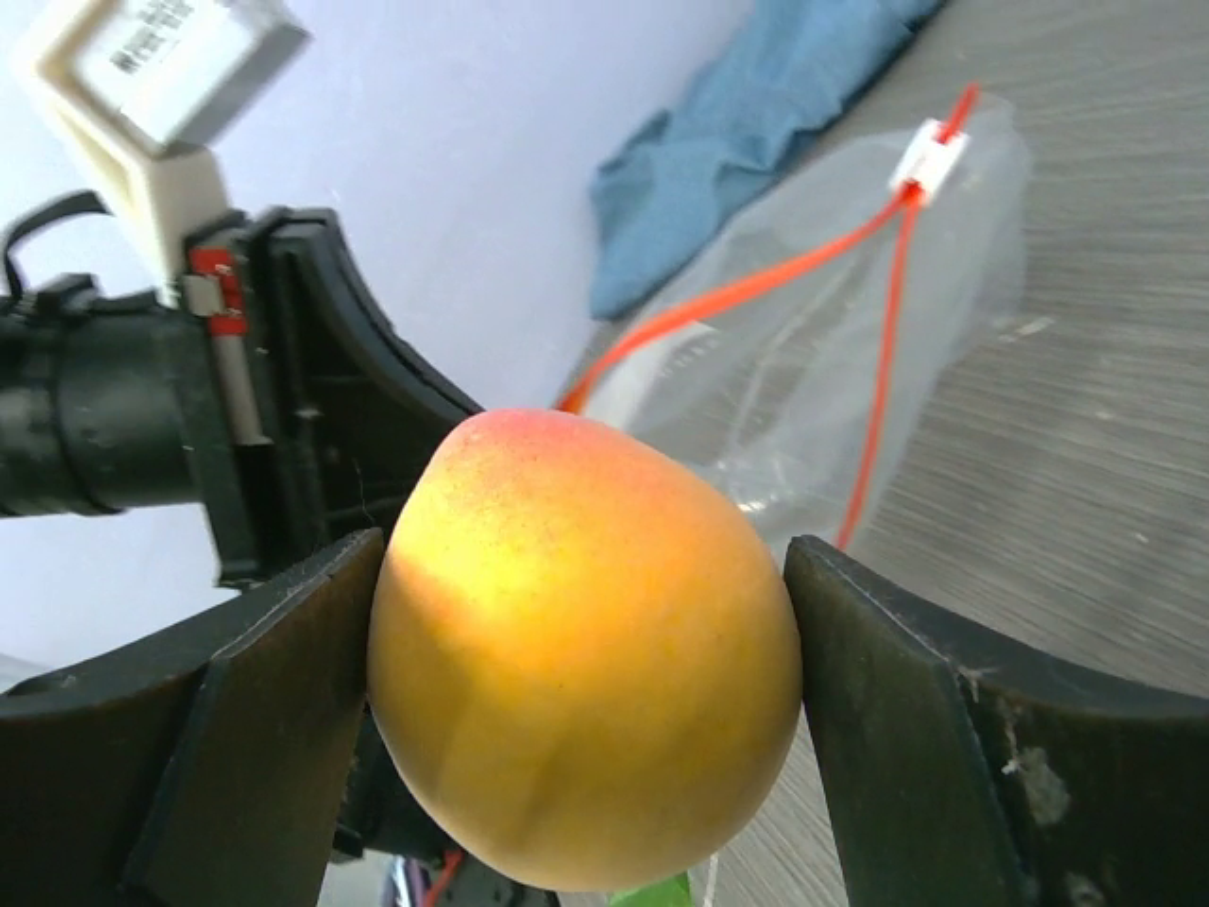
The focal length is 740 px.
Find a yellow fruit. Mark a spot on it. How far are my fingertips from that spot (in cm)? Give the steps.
Where the fingertips would meet: at (583, 551), depth ≈ 14.9 cm
Yellow fruit: at (586, 656), depth ≈ 10.5 cm
Forward = object depth − fingertip depth = 10.5 − 14.9 = -4.4 cm
Right of the fingertips ≈ 0.1 cm
Down from the fingertips ≈ 1.0 cm
Straight-line distance = √(forward² + right² + down²) = √((-4.4)² + 0.1² + 1.0²) = 4.5 cm
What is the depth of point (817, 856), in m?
0.30
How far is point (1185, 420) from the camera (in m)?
0.26
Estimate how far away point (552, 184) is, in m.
0.72
